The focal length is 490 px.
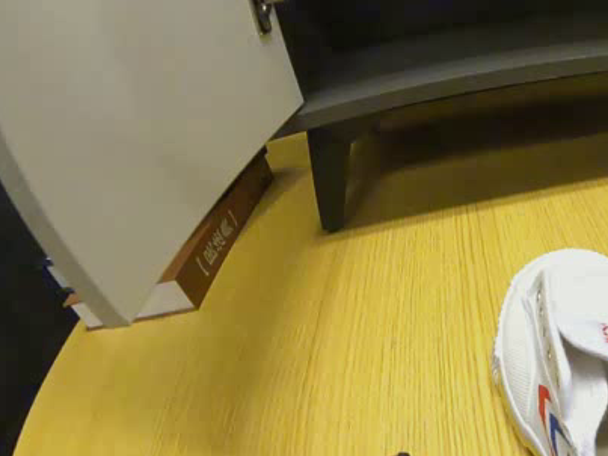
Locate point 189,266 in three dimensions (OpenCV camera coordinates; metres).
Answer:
(-0.102, 0.034, 0.410)

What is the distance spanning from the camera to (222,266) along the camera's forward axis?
45.4cm

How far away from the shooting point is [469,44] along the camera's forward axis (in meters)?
0.385

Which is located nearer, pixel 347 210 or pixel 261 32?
pixel 261 32

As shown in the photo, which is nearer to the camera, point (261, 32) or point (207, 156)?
point (207, 156)

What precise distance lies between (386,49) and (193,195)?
13.06 inches

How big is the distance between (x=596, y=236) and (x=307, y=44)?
310mm

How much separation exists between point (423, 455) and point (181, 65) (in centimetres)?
24.0

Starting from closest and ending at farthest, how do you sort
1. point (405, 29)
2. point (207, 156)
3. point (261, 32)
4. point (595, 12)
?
point (207, 156)
point (261, 32)
point (595, 12)
point (405, 29)

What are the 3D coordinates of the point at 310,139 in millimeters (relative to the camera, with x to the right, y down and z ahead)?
(1, -77, 381)

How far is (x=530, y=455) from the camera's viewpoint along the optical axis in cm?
17.4

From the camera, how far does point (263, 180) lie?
1.880 ft

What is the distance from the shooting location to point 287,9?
1.180 feet

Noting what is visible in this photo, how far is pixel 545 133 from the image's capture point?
43.1 centimetres

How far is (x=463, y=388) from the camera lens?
22.3 centimetres

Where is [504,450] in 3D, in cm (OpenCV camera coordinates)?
(8.1, 11.5, 18.3)

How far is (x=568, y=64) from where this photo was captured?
0.891 ft

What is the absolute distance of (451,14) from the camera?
0.492 metres

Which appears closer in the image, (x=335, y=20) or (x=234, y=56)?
(x=234, y=56)

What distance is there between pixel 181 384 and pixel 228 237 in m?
0.185

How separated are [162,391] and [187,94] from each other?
0.231 m

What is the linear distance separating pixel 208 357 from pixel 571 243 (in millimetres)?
274

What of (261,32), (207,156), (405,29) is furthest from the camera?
(405,29)
